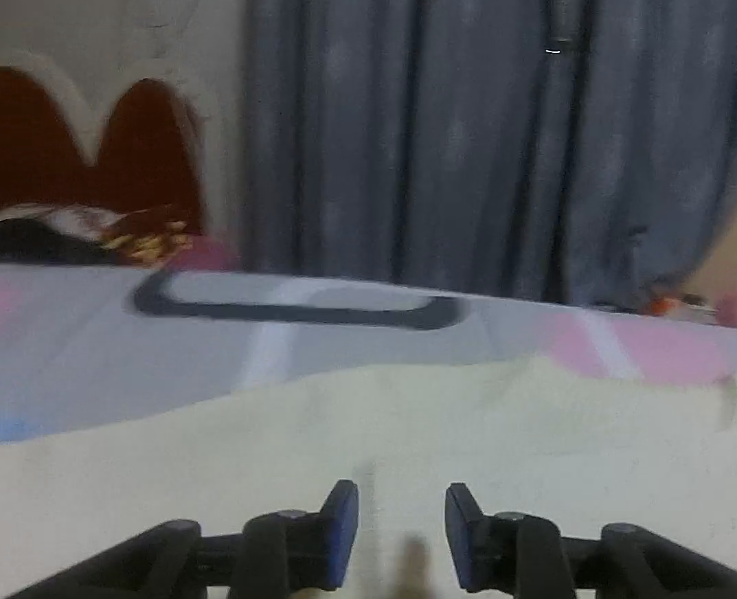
depth at the spot at (549, 412):
259 mm
dist the spot at (318, 84) to the spot at (16, 286):
841 mm
the spot at (134, 437)/the spot at (5, 547) closer to camera:
The spot at (5, 547)
d(the spot at (165, 273), the spot at (134, 437)):
206 mm
